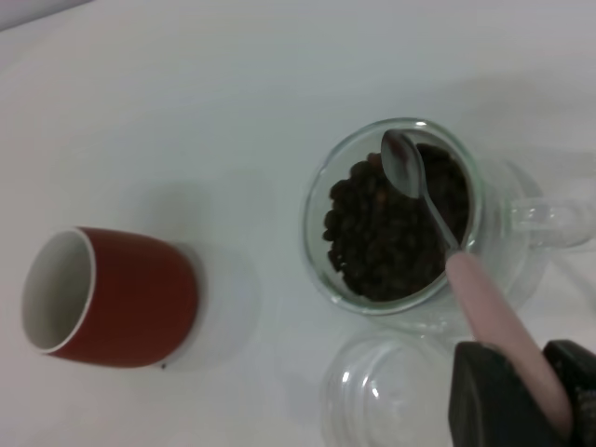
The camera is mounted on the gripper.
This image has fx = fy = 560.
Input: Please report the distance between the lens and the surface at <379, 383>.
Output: 12.3 inches
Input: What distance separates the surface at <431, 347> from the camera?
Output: 11.8 inches
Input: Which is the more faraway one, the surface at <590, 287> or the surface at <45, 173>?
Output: The surface at <45, 173>
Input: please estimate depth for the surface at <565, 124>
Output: 11.3 inches
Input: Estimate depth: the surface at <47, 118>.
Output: 23.0 inches
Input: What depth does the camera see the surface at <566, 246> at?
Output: 10.7 inches
